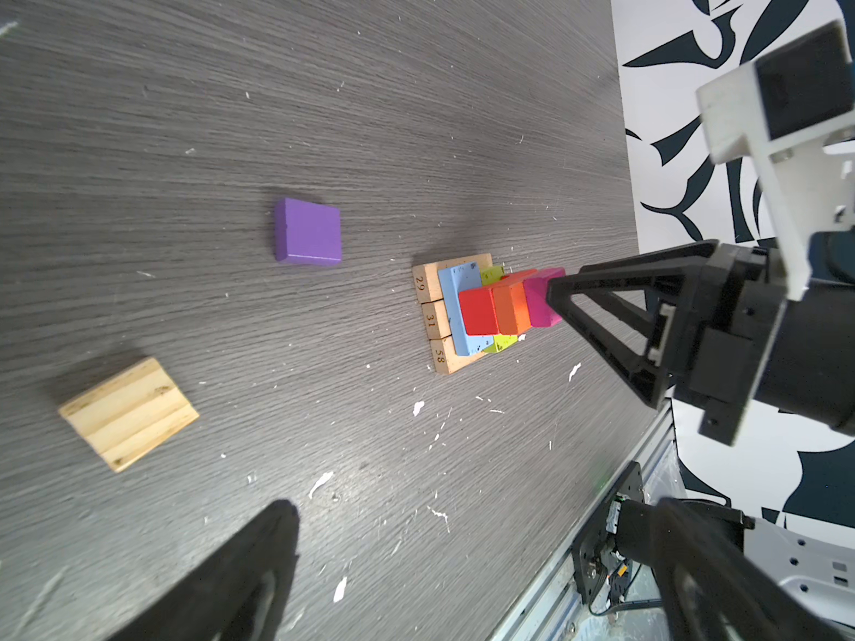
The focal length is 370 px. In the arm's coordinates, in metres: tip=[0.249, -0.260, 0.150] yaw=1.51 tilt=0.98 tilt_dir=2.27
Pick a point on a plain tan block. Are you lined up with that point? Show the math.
Plain tan block: pixel (135, 410)
Spot straight below the gripper: (266, 448)
Gap right in the image ≈ -0.053 m
Gap up in the image ≈ 0.023 m
Image right, in the arm's axes = (cos(yaw), sin(yaw)) = (cos(1.51), sin(1.51)) = (0.061, 0.998)
Image up, in the arm's axes = (-sin(yaw), cos(yaw)) = (-0.998, 0.061)
Move = gap right × image right + gap up × image up = -0.053 × (0.061, 0.998) + 0.023 × (-0.998, 0.061) = (-0.026, -0.051) m
Target = tip + move = (0.249, -0.260) + (-0.026, -0.051) = (0.223, -0.311) m
Length of the move = √((-0.026)² + (-0.051)²) = 0.057 m
Lined up (within 0.02 m)? 0.057 ≥ 0.02, so no
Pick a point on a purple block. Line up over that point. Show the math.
Purple block: pixel (306, 221)
Spot straight below the gripper: (266, 448)
Gap right in the image ≈ 0.004 m
Gap up in the image ≈ 0.109 m
Image right, in the arm's axes = (cos(yaw), sin(yaw)) = (cos(1.51), sin(1.51)) = (0.061, 0.998)
Image up, in the arm's axes = (-sin(yaw), cos(yaw)) = (-0.998, 0.061)
Move = gap right × image right + gap up × image up = 0.004 × (0.061, 0.998) + 0.109 × (-0.998, 0.061) = (-0.109, 0.011) m
Target = tip + move = (0.249, -0.260) + (-0.109, 0.011) = (0.140, -0.249) m
Length of the move = √((-0.109)² + 0.011²) = 0.110 m
Lined up to begin with (within 0.02 m)? 0.110 ≥ 0.02, so no
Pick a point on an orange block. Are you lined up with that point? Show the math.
Orange block: pixel (509, 296)
Spot straight below the gripper: (266, 448)
Gap right in the image ≈ 0.105 m
Gap up in the image ≈ 0.080 m
Image right, in the arm's axes = (cos(yaw), sin(yaw)) = (cos(1.51), sin(1.51)) = (0.061, 0.998)
Image up, in the arm's axes = (-sin(yaw), cos(yaw)) = (-0.998, 0.061)
Move = gap right × image right + gap up × image up = 0.105 × (0.061, 0.998) + 0.080 × (-0.998, 0.061) = (-0.073, 0.110) m
Target = tip + move = (0.249, -0.260) + (-0.073, 0.110) = (0.176, -0.150) m
Length of the move = √((-0.073)² + 0.110²) = 0.132 m
Lined up (within 0.02 m)? 0.132 ≥ 0.02, so no
